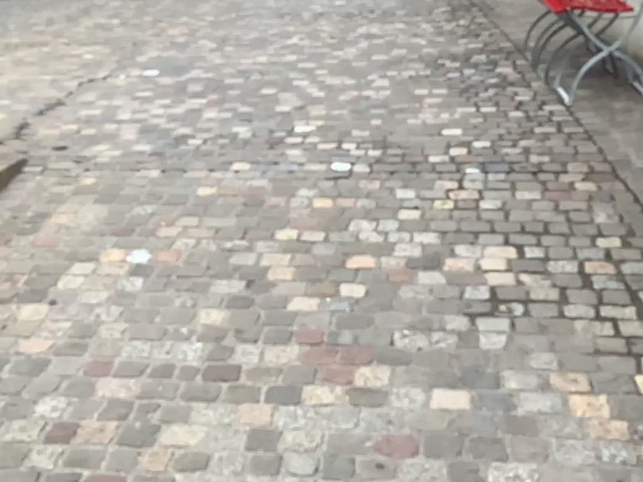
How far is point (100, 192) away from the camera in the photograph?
4.01m

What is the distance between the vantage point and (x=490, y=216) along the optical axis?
367cm

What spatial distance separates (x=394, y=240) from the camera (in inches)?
138

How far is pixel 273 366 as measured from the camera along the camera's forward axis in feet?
9.00

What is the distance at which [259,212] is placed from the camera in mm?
3786

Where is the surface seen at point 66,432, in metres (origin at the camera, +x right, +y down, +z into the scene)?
(-0.62, 0.47, 2.47)

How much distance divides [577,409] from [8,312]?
5.52 ft

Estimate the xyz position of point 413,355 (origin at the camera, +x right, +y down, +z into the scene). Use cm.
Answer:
(25, 31, 278)

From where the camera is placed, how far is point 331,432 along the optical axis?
8.06 ft

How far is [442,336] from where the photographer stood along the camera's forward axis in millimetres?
2870

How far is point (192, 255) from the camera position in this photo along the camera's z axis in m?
3.43

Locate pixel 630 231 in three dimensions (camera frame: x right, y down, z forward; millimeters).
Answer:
(1053, -36, 3499)

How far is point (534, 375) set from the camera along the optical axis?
8.76 ft
